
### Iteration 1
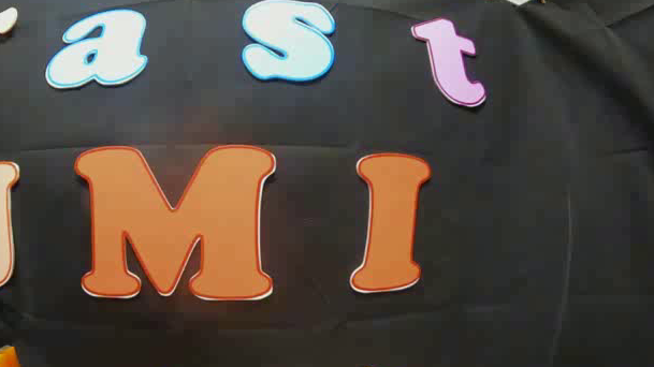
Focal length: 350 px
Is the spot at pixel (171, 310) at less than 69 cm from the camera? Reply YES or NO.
YES.

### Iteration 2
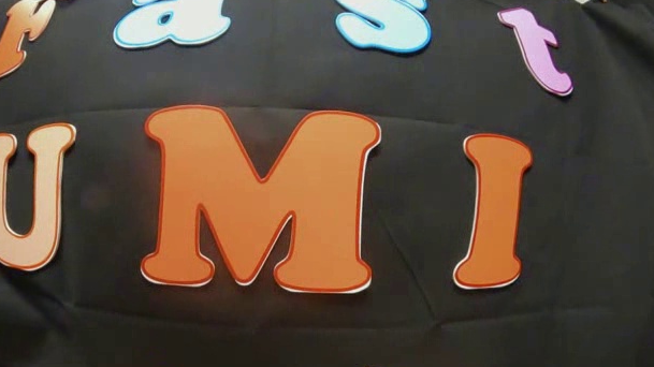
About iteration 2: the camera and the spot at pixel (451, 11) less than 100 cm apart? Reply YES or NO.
YES.
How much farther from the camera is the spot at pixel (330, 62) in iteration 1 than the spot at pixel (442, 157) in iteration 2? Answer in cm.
12.7 cm.
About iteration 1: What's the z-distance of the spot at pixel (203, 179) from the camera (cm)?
55.1 cm.
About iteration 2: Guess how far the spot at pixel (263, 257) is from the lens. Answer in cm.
48.2 cm.
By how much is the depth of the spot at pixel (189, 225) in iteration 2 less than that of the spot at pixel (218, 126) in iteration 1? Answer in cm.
10.8 cm.
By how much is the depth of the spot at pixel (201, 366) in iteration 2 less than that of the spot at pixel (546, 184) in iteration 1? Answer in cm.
30.0 cm.
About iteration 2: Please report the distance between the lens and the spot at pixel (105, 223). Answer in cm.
46.3 cm.
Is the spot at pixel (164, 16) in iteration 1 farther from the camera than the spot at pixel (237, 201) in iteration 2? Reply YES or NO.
YES.
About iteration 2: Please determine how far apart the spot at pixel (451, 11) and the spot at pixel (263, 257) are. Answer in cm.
68.1 cm.
